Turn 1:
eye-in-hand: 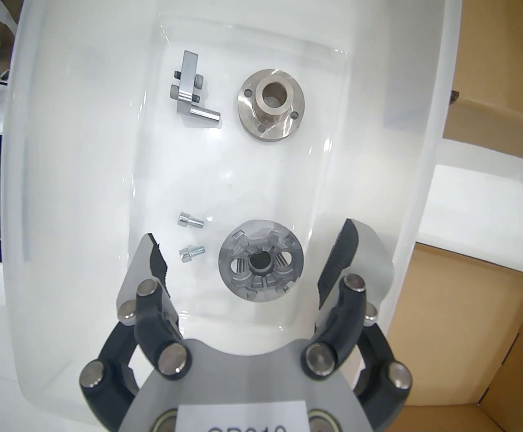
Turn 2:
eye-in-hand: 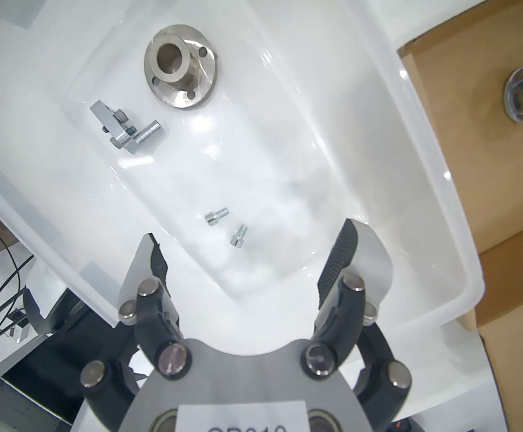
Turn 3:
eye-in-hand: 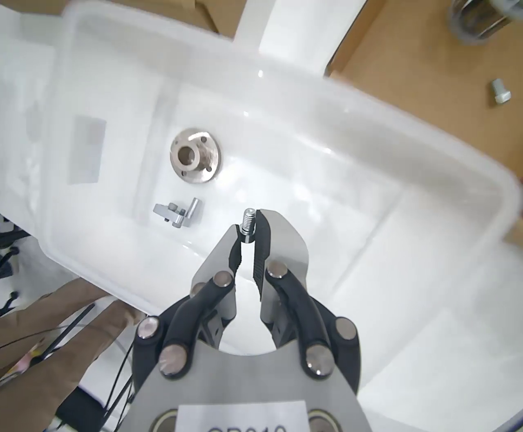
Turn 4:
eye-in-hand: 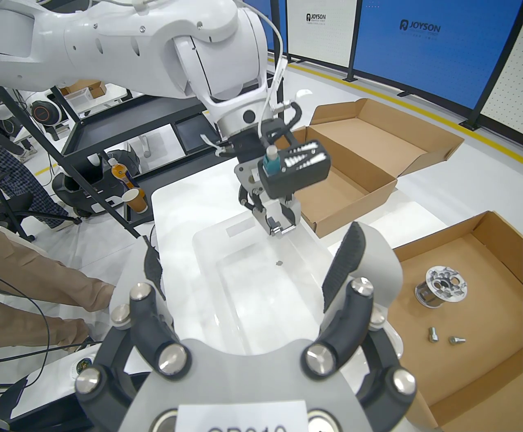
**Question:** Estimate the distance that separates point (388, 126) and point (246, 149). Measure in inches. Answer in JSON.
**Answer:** {"result_in": 21.0}

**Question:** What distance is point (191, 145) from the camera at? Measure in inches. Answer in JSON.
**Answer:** {"result_in": 70.6}

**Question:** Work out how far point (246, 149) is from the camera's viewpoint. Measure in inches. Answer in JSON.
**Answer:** {"result_in": 10.1}

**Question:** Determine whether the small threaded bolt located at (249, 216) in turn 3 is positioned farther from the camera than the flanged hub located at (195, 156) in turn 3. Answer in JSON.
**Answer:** {"result": false}

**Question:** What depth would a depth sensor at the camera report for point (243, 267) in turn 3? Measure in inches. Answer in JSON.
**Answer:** {"result_in": 9.7}

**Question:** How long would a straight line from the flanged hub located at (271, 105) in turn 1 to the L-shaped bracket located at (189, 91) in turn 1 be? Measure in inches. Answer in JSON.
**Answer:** {"result_in": 2.6}

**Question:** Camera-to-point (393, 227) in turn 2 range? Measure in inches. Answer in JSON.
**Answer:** {"result_in": 7.5}

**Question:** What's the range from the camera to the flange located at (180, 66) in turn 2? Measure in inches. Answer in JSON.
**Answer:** {"result_in": 5.5}

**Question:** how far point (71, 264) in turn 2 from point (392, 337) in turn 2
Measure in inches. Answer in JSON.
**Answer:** {"result_in": 16.0}

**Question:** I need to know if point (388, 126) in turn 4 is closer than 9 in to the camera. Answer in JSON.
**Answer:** {"result": false}

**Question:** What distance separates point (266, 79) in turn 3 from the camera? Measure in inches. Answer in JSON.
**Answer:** {"result_in": 7.3}

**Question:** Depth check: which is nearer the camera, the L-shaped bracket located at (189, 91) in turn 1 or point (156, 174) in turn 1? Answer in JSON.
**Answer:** {"result": "L-shaped bracket located at (189, 91) in turn 1"}

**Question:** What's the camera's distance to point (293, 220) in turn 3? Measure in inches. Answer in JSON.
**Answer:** {"result_in": 8.6}

